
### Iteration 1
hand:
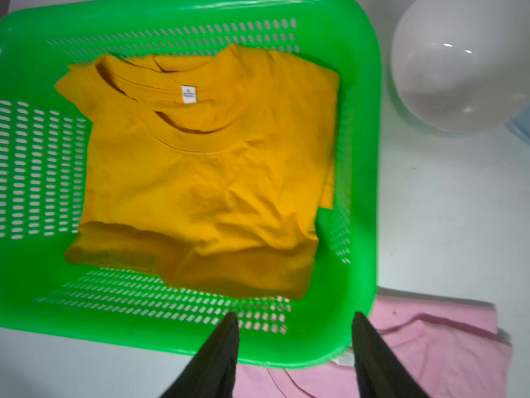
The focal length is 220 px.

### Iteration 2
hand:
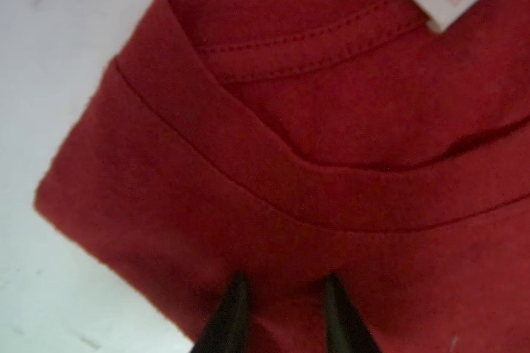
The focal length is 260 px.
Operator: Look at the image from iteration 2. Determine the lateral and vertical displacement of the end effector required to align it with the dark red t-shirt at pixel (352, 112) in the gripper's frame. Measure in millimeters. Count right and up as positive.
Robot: [21, 59]
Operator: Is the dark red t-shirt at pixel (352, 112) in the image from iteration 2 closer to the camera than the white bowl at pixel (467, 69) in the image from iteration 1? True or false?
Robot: true
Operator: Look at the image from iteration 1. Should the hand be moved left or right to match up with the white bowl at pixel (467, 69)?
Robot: right
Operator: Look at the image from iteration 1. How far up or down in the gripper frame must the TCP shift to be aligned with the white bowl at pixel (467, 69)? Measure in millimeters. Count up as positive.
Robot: 95
